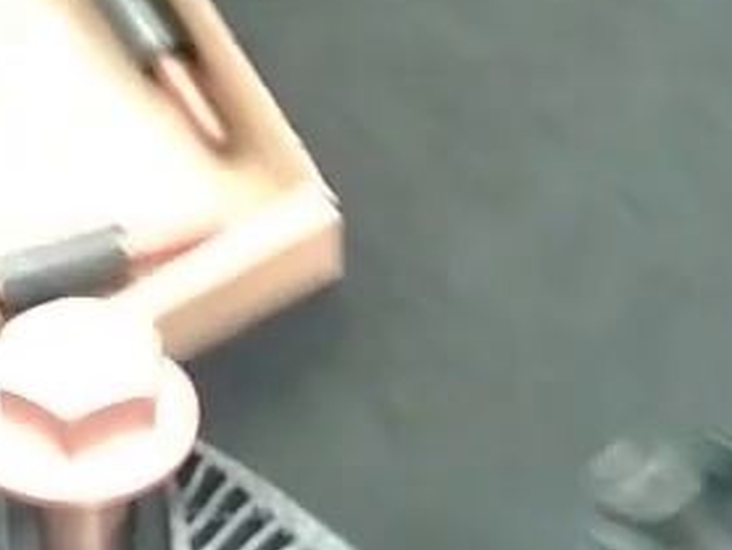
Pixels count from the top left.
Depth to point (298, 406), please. about 11.7 in
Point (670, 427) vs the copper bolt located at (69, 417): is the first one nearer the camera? no
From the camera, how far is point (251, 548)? about 4.0 in
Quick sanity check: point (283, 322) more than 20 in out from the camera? no
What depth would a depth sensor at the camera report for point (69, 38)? about 13.1 in
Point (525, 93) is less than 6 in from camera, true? no
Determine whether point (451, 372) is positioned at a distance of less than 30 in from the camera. yes
